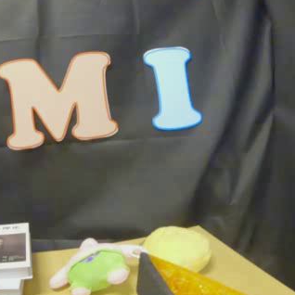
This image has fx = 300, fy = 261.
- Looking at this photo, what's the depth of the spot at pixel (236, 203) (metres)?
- 1.053m
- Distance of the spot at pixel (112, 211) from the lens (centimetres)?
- 94.2cm
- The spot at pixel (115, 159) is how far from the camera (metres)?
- 0.935m
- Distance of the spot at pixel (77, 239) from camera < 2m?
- yes
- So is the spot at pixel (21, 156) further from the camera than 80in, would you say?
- no
